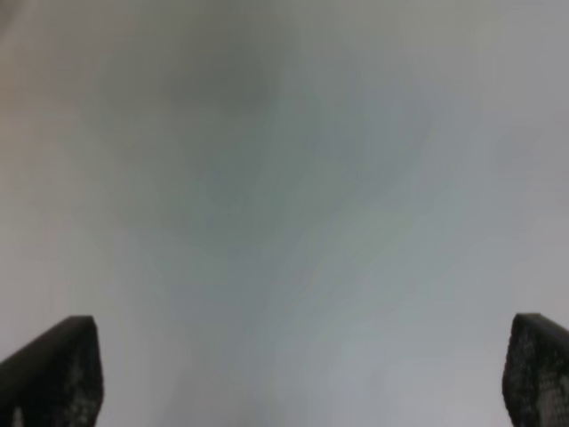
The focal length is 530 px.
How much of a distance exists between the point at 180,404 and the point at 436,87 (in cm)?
23.1

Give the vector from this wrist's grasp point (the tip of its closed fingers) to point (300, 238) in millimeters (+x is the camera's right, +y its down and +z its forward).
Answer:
(6, -18, 186)

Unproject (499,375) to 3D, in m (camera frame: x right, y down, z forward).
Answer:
(0.122, 0.089, 0.304)

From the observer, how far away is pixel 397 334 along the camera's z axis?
0.31 m

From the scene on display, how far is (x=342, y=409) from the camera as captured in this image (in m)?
0.31

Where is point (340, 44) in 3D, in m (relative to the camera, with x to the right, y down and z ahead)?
(0.032, -0.098, 0.303)

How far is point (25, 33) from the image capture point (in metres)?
0.31

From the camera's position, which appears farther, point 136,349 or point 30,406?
point 136,349

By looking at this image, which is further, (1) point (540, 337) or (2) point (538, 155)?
(2) point (538, 155)

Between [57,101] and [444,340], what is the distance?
25.9cm

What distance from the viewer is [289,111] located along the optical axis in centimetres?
30.5

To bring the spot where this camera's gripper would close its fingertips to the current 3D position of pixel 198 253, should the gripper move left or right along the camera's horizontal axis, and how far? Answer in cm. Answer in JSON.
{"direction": "left", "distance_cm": 5.3}

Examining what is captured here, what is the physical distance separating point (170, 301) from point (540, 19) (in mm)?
261

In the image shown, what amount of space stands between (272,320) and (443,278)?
0.10 metres

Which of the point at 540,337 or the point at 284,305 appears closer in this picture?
the point at 540,337

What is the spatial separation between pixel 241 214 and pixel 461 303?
13.5 cm

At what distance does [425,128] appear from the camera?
303 millimetres

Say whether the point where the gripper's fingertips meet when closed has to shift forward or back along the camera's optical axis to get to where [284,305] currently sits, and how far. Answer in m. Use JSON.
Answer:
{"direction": "forward", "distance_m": 0.187}

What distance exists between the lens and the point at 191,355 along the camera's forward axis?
1.015ft

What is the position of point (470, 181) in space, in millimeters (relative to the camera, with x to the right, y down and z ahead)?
(105, -20, 303)

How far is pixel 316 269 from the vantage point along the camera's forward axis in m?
0.31

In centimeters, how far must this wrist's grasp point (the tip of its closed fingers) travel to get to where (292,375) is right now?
19.7

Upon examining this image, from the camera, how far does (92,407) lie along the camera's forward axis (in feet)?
0.38

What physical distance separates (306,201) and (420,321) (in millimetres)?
94

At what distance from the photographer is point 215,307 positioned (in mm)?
308
